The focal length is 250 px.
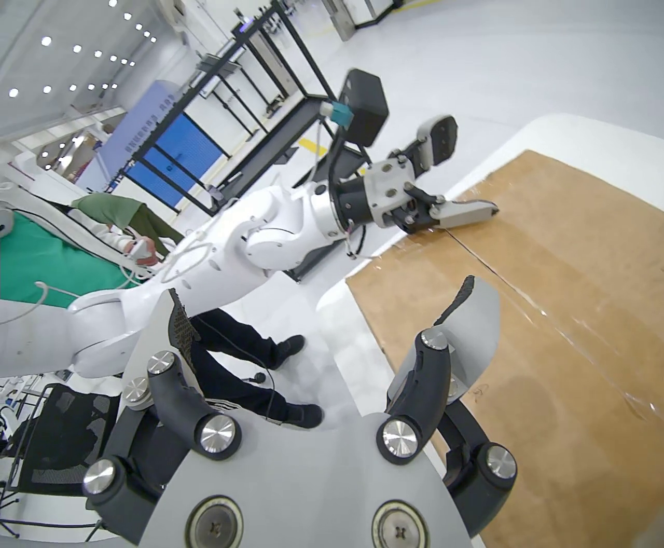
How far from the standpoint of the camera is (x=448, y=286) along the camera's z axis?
22.3 centimetres

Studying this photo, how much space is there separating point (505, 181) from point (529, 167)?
0.025 meters

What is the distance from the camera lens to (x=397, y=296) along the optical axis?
0.817 ft

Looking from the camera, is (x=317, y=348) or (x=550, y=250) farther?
(x=317, y=348)

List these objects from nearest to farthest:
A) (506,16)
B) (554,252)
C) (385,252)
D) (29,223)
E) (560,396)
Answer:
(560,396)
(554,252)
(385,252)
(29,223)
(506,16)

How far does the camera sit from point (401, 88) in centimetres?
200.2

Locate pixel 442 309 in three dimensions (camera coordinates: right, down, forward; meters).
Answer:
(0.115, 0.036, 0.217)

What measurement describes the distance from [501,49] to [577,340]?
2.354 metres

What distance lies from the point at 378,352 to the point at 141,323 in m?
0.356

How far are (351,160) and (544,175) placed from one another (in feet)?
4.142

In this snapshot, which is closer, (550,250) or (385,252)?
(550,250)

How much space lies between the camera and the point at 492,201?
0.777 ft

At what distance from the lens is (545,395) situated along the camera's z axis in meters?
0.152

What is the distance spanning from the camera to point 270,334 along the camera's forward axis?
63.44 inches

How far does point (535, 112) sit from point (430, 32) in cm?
177.9

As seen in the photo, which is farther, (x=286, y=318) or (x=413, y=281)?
(x=286, y=318)

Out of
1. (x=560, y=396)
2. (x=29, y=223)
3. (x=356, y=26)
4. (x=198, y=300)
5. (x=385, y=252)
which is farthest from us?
(x=356, y=26)

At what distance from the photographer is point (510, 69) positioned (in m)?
1.386

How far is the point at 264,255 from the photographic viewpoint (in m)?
0.313

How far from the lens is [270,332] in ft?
5.301

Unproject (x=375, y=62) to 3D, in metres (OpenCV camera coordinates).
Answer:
(0.688, -2.244, 2.551)

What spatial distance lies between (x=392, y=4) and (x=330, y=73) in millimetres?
1257

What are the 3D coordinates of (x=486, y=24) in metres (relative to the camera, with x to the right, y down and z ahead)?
(1.408, -1.961, 1.741)
